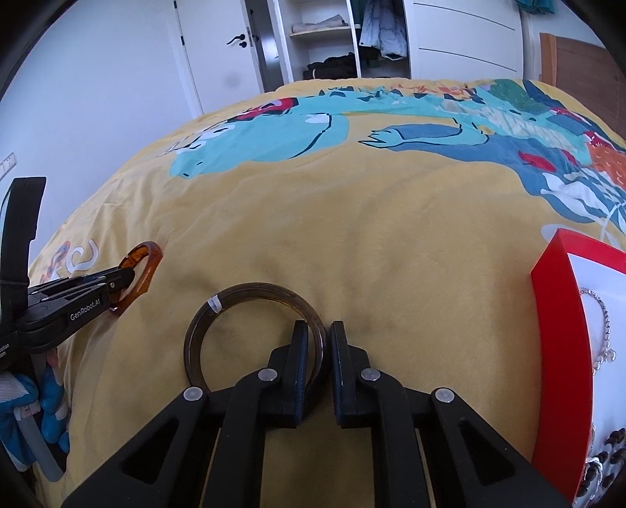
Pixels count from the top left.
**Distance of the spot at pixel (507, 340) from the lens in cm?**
8.6 centimetres

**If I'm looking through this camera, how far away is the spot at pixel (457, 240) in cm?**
13.2 centimetres

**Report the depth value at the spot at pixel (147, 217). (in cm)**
22.6 centimetres

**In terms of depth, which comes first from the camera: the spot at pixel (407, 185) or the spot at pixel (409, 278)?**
the spot at pixel (409, 278)

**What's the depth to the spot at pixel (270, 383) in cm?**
7.1 centimetres

